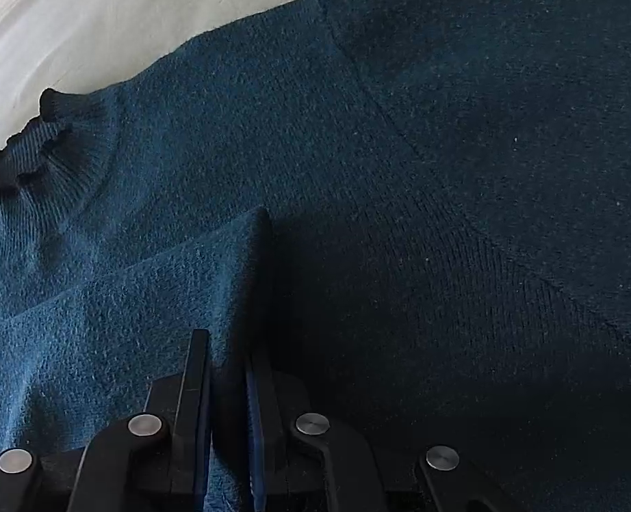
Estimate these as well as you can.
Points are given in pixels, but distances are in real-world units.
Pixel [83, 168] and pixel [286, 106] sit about 11.5 centimetres from each other.
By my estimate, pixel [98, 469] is 5.8 centimetres from the camera.
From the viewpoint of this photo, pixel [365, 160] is 12.9 centimetres away.
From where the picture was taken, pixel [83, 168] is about 18.8 centimetres away.
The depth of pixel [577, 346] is 9.0 centimetres.
